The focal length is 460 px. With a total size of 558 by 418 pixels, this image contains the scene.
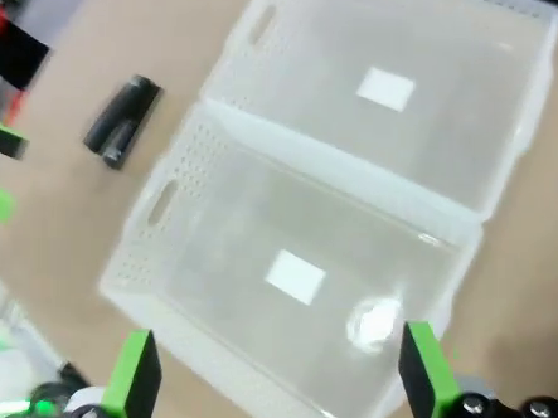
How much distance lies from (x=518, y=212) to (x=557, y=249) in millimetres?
50

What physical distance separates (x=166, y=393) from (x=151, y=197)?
0.689 feet

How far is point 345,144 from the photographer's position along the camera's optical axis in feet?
1.461

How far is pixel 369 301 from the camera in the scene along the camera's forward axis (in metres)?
0.397

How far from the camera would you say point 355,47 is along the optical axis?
0.469 meters

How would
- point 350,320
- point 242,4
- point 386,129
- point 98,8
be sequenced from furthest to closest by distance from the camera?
point 98,8 > point 242,4 > point 386,129 > point 350,320

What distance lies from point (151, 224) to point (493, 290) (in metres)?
0.327

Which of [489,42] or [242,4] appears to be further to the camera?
[242,4]

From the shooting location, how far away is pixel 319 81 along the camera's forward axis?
475 millimetres

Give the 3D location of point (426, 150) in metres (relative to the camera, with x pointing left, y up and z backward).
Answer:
(-0.138, 0.055, -0.412)

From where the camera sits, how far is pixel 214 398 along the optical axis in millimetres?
431

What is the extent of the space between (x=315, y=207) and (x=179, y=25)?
0.333 metres

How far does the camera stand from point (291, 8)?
18.61 inches

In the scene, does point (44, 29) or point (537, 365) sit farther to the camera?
point (44, 29)

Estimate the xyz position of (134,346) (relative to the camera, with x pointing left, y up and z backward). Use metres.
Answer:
(0.041, -0.039, -0.122)

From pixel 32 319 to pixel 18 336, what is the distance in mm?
256

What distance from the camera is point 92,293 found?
52.3cm

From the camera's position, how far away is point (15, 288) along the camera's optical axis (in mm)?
583

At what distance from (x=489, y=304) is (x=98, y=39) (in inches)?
25.45

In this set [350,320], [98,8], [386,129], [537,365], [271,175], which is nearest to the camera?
[537,365]

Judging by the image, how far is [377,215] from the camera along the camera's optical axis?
415 mm

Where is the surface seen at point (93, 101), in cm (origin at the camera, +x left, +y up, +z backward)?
(26.6, 15.5, -60.9)

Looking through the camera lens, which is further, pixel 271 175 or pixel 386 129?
pixel 271 175
